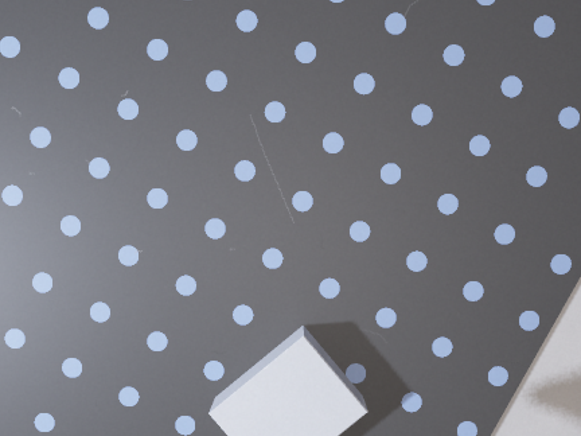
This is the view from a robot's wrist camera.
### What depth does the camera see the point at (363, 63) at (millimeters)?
It's about 215 millimeters away.

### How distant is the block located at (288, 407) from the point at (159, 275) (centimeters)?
I get 6.8 centimeters.

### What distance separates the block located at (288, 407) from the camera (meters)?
The camera is 0.199 meters from the block located at (288, 407).

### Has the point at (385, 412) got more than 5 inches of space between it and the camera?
Yes.

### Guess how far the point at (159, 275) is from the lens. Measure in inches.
I'd say 8.5 inches.

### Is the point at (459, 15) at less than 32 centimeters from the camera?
Yes.

